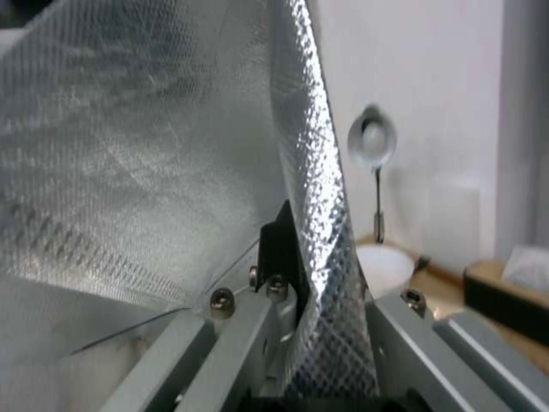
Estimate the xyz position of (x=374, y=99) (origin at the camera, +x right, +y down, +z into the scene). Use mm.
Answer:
(363, -293, 1022)

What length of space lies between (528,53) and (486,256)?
0.394 metres

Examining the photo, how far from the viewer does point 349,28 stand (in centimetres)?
107.6

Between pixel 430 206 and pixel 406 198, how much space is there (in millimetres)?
93

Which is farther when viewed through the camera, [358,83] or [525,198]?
[358,83]

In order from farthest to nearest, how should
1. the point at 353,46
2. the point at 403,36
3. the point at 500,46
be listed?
the point at 353,46, the point at 403,36, the point at 500,46

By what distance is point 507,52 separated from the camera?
0.664 meters

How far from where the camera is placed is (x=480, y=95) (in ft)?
2.299

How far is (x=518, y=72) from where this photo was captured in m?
0.685

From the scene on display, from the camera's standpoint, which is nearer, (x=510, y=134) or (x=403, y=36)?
(x=510, y=134)

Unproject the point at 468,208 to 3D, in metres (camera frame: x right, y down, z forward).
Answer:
(0.535, 0.005, 0.767)

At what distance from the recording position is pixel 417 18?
819 millimetres

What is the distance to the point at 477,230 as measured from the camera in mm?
748

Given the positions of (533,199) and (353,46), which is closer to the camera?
(533,199)

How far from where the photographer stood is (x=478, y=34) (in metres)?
0.684

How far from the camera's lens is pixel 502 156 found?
709 millimetres

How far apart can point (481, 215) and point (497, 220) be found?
4.4cm

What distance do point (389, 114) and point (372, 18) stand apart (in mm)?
259

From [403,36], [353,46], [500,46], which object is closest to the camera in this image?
[500,46]

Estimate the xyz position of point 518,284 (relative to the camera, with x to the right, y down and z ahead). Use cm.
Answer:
(55.9, 13.6, 63.6)

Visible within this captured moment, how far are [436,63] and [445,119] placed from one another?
12.3cm

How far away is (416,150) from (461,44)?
0.839ft

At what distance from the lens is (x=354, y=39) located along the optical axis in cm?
106.3
